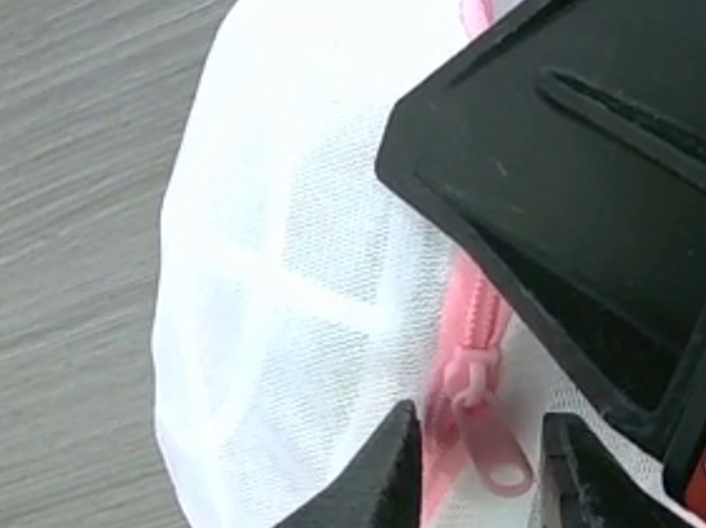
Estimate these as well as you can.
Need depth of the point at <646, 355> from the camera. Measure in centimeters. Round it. 10 centimeters.
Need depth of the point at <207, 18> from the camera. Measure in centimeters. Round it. 39 centimeters.
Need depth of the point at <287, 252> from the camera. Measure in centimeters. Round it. 17 centimeters.
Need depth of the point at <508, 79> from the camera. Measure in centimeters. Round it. 12 centimeters.
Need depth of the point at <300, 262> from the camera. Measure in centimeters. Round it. 17 centimeters.
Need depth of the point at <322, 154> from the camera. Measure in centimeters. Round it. 17 centimeters.
